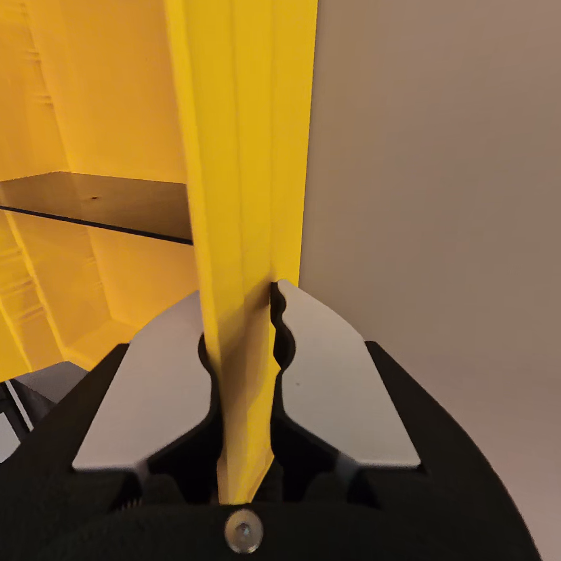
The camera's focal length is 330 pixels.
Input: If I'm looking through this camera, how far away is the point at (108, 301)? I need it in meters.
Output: It's about 0.251 m away.
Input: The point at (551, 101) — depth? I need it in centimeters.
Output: Roughly 12.2 cm.
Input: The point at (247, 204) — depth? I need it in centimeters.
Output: 10.7 cm.
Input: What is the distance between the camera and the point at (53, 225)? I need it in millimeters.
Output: About 215 mm from the camera.
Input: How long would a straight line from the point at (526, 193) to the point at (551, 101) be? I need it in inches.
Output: They're about 1.2 in apart.
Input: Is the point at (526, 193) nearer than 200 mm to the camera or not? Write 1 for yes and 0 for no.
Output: 1
